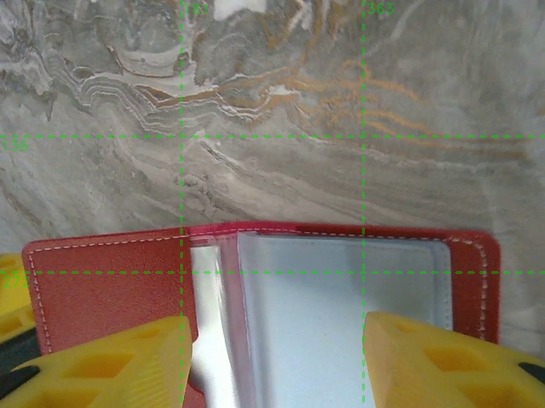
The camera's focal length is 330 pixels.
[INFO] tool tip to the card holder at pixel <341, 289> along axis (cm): 1.7
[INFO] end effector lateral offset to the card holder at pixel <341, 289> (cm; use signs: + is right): 2.1
